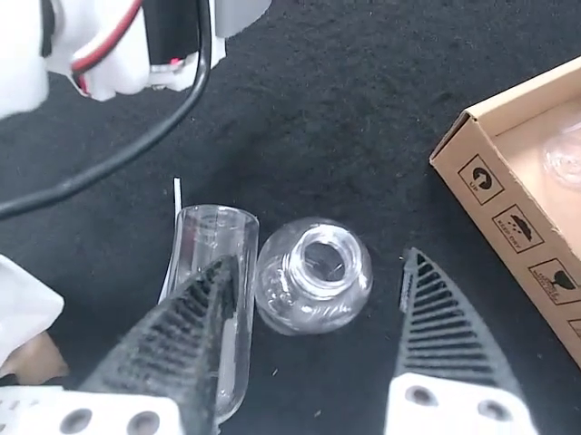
The box wall at (517,207) — depth in centimeters? Number only.
20.6
Tell me which of pixel (166,323) and pixel (487,217) sits nearer to the lens.
pixel (166,323)
For this image, determine the depth of pixel (405,67). (in centimeters) Number only.
28.3
If I'm looking through this camera, how far away is pixel (258,238) in centimeters? Number only.
22.1
Give an estimate of the distance between pixel (310,373) and the box wall at (517,207). (in centimeters) Number only.
13.3
